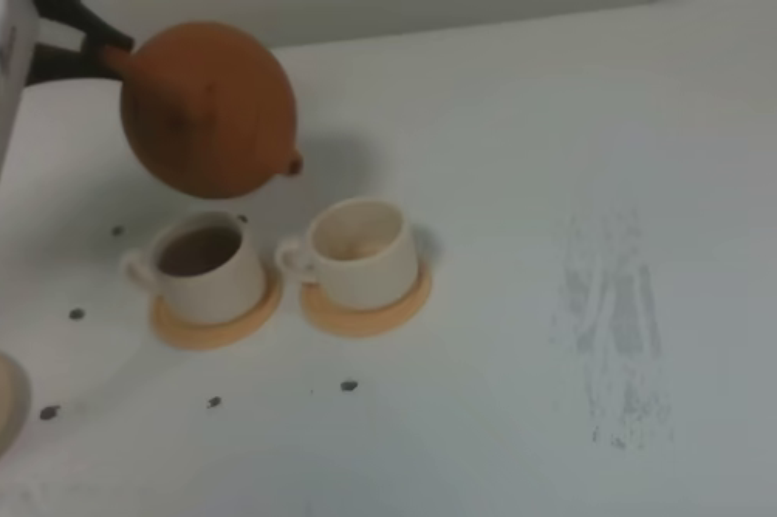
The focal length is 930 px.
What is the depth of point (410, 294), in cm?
51.0
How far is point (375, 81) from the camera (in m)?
0.67
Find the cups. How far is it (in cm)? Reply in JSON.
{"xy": [205, 268], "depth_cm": 52.0}
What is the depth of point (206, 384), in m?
0.49
